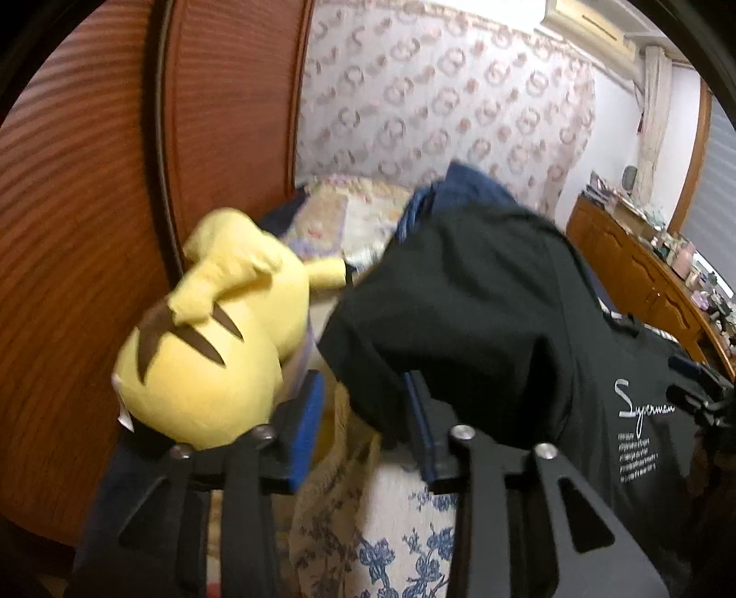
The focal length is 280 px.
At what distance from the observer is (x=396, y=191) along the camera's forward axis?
1276mm

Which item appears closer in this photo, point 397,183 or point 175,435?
point 175,435

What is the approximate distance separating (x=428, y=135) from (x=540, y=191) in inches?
37.53

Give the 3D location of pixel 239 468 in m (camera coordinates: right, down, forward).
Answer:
(-0.032, 0.041, 0.058)

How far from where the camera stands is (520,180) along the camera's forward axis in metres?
1.731

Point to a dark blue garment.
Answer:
[464,184]

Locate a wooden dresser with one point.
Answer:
(644,285)

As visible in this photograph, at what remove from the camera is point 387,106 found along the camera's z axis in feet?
5.086

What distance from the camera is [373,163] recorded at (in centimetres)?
183.3

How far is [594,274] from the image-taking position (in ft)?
3.603

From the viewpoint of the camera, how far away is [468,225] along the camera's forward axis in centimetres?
19.2

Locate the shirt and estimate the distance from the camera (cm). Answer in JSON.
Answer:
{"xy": [483, 312], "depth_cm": 14.2}

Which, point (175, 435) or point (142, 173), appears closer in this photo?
point (175, 435)

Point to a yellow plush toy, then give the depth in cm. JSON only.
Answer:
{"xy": [211, 349], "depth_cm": 29.5}

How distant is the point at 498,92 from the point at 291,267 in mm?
1950

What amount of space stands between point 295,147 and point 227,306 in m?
0.899

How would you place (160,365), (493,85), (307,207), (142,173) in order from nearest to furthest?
1. (160,365)
2. (142,173)
3. (307,207)
4. (493,85)

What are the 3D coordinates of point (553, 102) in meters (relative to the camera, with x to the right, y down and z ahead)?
(1.343, -1.452, 1.273)

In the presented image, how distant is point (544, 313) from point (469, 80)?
2017 millimetres

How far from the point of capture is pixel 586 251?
1651 mm

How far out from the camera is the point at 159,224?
17.14 inches
